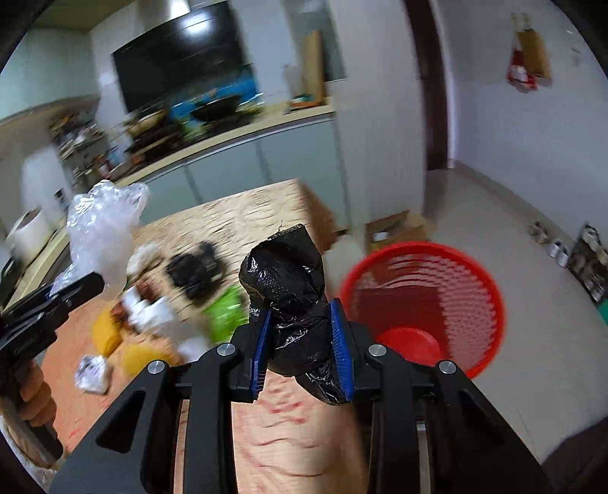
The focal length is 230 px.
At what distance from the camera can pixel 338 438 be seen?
143 mm

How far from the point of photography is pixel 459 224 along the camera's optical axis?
1.273m

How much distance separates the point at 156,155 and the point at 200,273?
3.833ft

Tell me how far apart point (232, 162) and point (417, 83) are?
0.907 meters

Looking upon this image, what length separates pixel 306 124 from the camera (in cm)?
99.0

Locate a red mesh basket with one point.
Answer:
(490, 300)

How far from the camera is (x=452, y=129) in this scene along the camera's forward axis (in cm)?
169.1

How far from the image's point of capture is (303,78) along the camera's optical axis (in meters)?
1.210

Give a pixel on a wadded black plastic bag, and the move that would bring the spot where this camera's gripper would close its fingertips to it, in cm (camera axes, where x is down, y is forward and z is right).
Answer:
(293, 289), offset (-1.8, -2.3, -0.5)

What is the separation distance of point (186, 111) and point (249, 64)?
52.4 centimetres

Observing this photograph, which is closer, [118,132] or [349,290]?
[349,290]

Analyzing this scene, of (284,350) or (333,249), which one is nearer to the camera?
(284,350)

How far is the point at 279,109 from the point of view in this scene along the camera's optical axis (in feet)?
4.053

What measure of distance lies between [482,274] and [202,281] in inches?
14.42

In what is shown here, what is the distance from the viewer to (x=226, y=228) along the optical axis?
0.439m

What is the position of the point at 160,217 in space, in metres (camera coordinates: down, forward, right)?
(-0.173, 1.079, -0.759)

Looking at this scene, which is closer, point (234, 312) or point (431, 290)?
point (234, 312)

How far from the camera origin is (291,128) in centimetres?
98.5

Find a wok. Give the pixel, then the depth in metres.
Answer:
(217, 108), 0.990 metres

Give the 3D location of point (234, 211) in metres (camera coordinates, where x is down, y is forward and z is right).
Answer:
(-0.082, 0.490, -0.147)
